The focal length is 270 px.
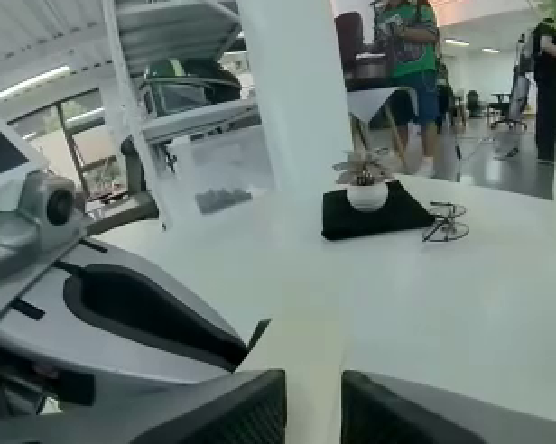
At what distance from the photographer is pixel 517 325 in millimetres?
142

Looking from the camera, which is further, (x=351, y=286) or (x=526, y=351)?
(x=351, y=286)

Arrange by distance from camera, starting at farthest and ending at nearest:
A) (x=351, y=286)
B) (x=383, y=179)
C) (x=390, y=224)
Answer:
(x=383, y=179), (x=390, y=224), (x=351, y=286)

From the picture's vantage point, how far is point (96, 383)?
0.264 ft

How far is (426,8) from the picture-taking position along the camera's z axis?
132.7 centimetres

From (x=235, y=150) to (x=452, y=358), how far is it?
1172 mm

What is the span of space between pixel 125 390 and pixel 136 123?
988 mm

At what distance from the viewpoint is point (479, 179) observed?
6.165 feet

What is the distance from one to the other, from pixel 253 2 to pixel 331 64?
322mm

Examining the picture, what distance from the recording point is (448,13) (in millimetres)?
3925

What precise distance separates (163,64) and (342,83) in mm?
663

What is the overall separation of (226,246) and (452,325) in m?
0.32

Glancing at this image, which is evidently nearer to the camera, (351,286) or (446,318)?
(446,318)

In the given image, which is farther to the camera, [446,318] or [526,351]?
[446,318]

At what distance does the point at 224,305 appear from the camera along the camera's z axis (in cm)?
26.0

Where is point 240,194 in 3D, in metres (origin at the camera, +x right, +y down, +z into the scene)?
(-0.167, -0.126, 1.238)

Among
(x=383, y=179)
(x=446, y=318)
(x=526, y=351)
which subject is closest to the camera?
(x=526, y=351)

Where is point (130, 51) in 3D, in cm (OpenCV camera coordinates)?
(-72.4, -82.5, 116.6)

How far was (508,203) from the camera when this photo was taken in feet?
1.03

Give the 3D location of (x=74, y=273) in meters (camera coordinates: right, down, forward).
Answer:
(-0.098, 0.023, 0.117)

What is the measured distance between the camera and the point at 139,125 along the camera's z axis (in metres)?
0.89

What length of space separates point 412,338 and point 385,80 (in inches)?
66.71

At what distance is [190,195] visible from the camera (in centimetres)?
116.8
